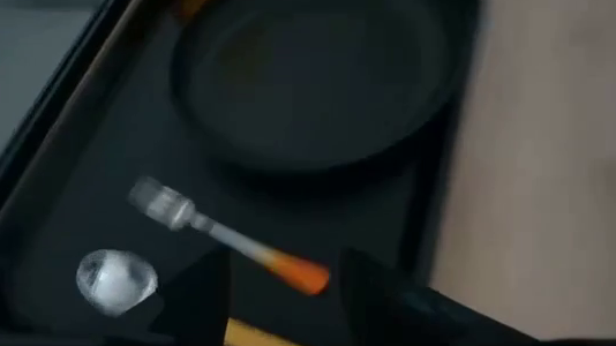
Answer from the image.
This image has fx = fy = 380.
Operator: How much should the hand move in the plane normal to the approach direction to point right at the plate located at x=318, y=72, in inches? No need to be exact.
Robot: 2 inches right, then 2 inches up.
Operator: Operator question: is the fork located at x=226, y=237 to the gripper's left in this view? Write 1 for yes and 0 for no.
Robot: 1
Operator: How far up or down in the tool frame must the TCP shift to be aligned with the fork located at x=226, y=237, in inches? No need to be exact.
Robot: 3 inches down.
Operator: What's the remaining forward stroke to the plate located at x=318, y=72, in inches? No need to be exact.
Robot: Around 11 inches.
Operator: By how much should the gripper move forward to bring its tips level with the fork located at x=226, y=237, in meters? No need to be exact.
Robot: Around 0.18 meters.
